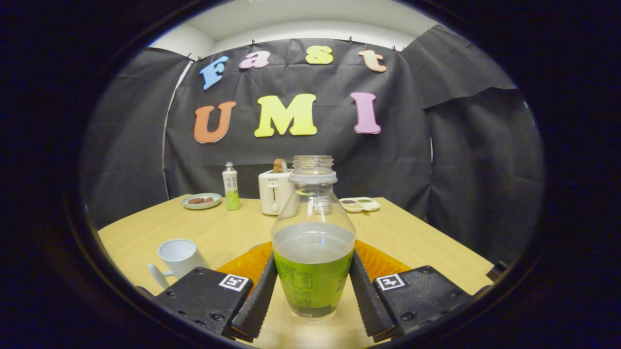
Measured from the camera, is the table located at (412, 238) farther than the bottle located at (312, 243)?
Yes
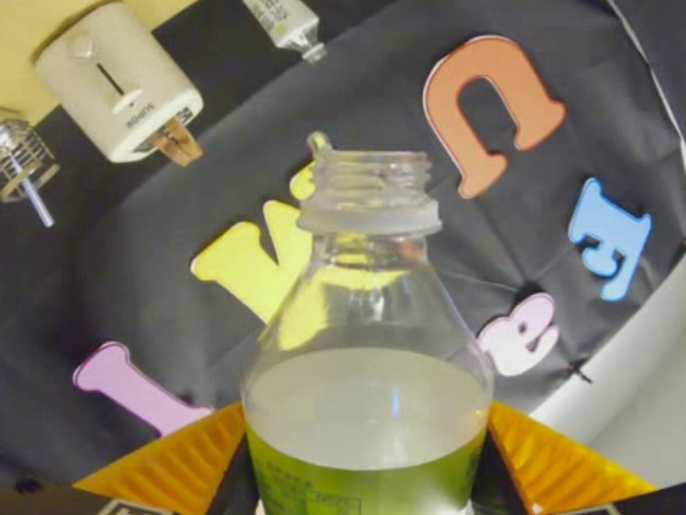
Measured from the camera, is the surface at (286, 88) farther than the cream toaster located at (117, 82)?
Yes
